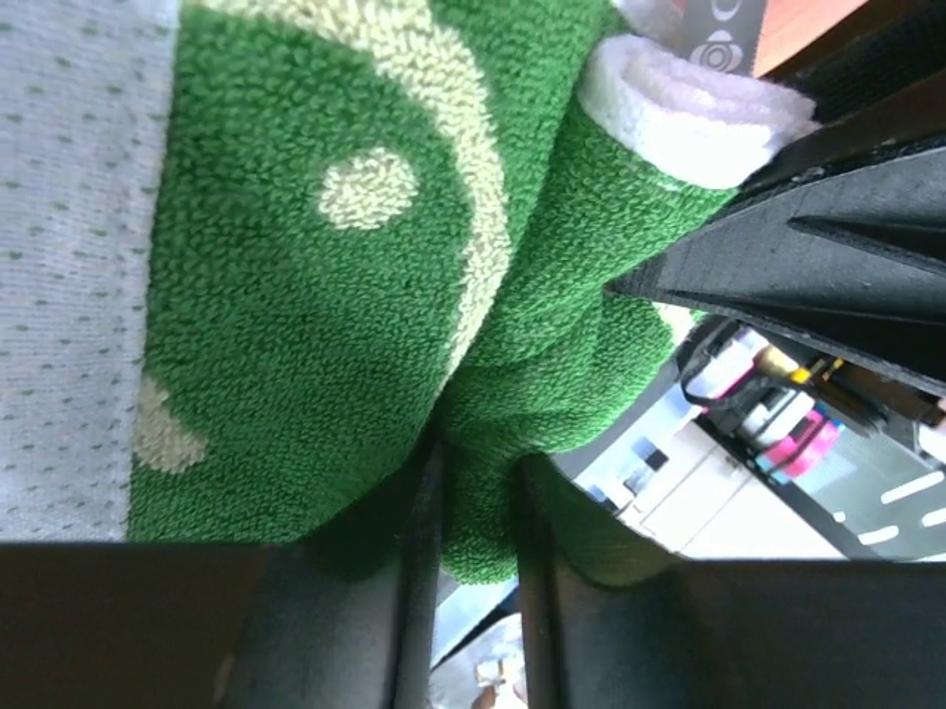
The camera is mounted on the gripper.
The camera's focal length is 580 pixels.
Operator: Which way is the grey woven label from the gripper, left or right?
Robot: right
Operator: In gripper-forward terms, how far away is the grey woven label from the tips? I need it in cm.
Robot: 1.4 centimeters
